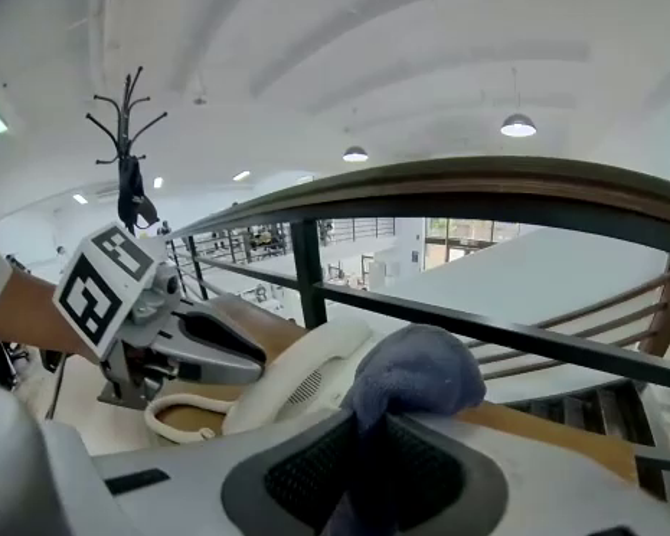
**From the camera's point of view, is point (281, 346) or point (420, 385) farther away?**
point (281, 346)

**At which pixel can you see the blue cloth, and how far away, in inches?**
(411, 365), 3.8 inches

